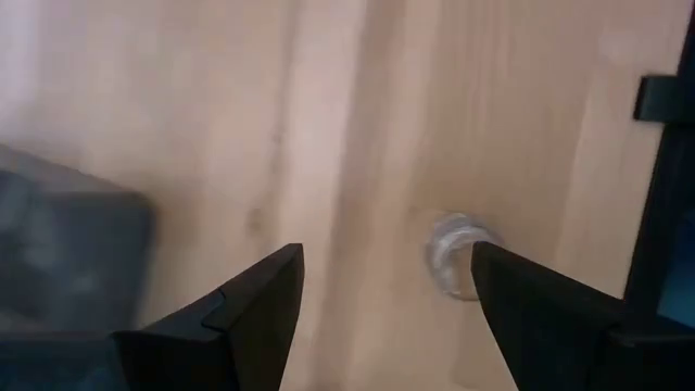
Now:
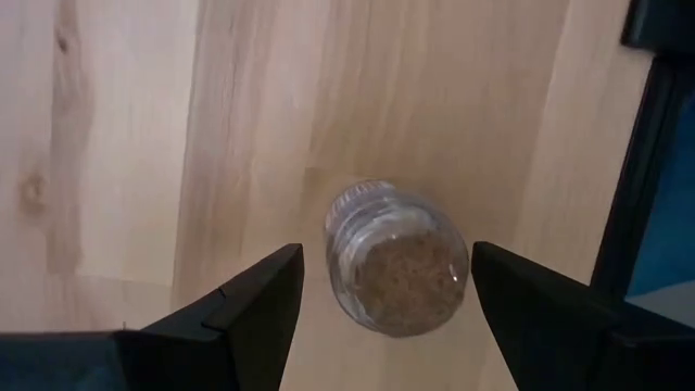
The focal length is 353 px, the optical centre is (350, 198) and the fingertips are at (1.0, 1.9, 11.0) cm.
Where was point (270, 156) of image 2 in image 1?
[386, 200]
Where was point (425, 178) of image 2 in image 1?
[488, 210]
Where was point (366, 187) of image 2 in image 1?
[449, 217]
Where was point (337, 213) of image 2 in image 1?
[431, 233]
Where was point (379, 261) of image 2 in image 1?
[455, 257]
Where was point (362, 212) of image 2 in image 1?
[446, 230]
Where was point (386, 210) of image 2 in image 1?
[460, 228]
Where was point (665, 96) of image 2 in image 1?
[678, 153]
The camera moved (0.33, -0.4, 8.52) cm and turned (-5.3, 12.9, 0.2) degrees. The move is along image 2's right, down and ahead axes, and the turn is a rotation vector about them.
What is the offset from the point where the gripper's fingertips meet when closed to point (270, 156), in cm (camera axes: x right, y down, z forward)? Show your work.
Same point in image 1: (386, 200)
Lens distortion: small
Without the rotation = (386, 200) rotated by (5.3, -12.9, -0.2) degrees = (306, 167)
Shift in x = 306 - 270 = 36 px
Pixels from centre = 306 - 350 = -44 px
Depth = (focal length × move right - pixels from centre × move ahead) / shift = (353 × 0.33 - (-44) × 8.52) / 36 = (116.49 - (-374.88)) / 36 = 491.37 / 36 = 13.6 cm
Right of the camera = (x - centre x) × depth / focal length = (270 - 350) × 13.6 / 353 = -3.1 cm
Down from the camera = (y - centre y) × depth / focal length = (156 - 198) × 13.6 / 353 = -1.6 cm
From the fingertips = (right, down, depth) - fingertips = (-3.1, -1.6, 13.6) - (1.0, 1.9, 11.0) = (-4.1, -3.5, 2.6) cm
Between the fingers? no
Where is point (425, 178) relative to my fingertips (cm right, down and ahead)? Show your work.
Same point in image 1: (488, 210)
Lens distortion: small
Without the rotation = (488, 210) rotated by (5.3, -12.9, -0.2) degrees = (402, 177)
Shift in x = 402 - 425 = -23 px
Pixels from centre = 402 - 350 = 52 px
Depth = (focal length × move right - pixels from centre × move ahead) / shift = (353 × 0.33 - 52 × 8.52) / (-23) = (116.49 - 443.04) / (-23) = -326.55 / (-23) = 14.2 cm
Right of the camera = (x - centre x) × depth / focal length = (425 - 350) × 14.2 / 353 = 3.0 cm
Down from the camera = (y - centre y) × depth / focal length = (178 - 198) × 14.2 / 353 = -0.8 cm
From the fingertips = (right, down, depth) - fingertips = (3.0, -0.8, 14.2) - (1.0, 1.9, 11.0) = (2.0, -2.7, 3.2) cm
Between the fingers? no
